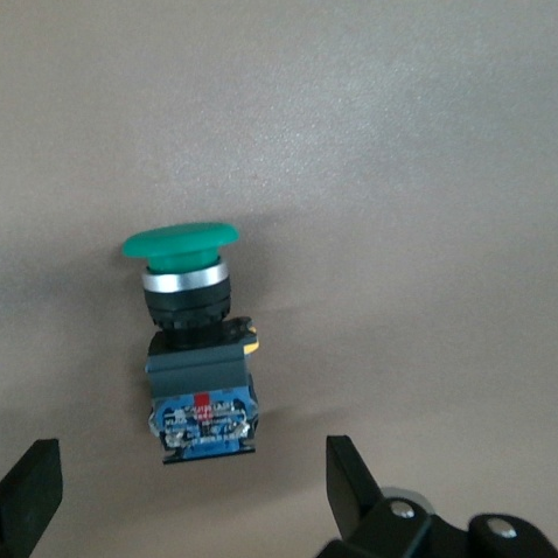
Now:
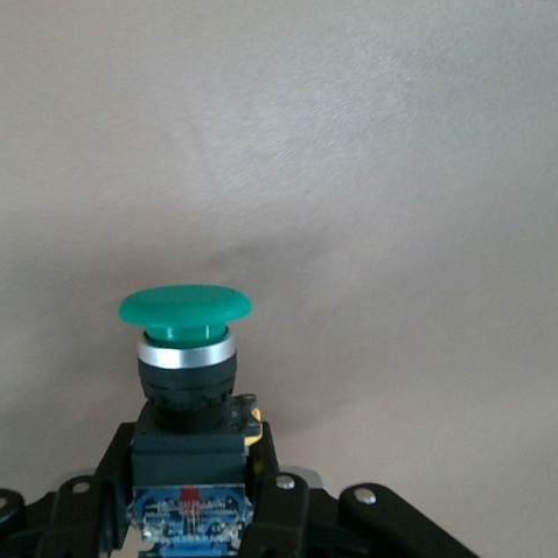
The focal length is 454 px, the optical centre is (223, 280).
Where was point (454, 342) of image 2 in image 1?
[401, 349]
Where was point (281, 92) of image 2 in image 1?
[235, 68]
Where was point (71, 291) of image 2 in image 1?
[3, 255]
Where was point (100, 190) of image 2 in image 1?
[40, 154]
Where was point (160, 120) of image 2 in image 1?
[106, 86]
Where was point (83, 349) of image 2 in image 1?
[10, 317]
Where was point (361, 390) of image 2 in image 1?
[298, 390]
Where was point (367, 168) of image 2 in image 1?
[320, 156]
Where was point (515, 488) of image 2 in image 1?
[455, 511]
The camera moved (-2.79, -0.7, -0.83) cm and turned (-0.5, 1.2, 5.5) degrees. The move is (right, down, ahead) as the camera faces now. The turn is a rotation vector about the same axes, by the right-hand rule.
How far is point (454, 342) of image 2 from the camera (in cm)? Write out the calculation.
Same point in image 1: (401, 349)
Lens distortion: small
With the camera's turn undone = (401, 349) rotated by (0.5, -1.2, -5.5) degrees = (395, 328)
Shift in x = 395 - 454 = -59 px
Pixels from centre = 395 - 223 = 172 px
Depth = (focal length * move right - pixels from centre * move ahead) / shift = (454 * (-2.79) - 172 * (-0.83)) / (-59) = (-1266.66 - (-142.76)) / (-59) = -1123.9 / (-59) = 19.0 cm
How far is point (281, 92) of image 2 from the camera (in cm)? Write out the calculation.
Same point in image 1: (235, 68)
Lens distortion: small
With the camera's turn undone = (235, 68) rotated by (0.5, -1.2, -5.5) degrees = (205, 63)
Shift in x = 205 - 281 = -76 px
Pixels from centre = 205 - 223 = -18 px
Depth = (focal length * move right - pixels from centre * move ahead) / shift = (454 * (-2.79) - (-18) * (-0.83)) / (-76) = (-1266.66 - 14.94) / (-76) = -1281.6 / (-76) = 16.9 cm
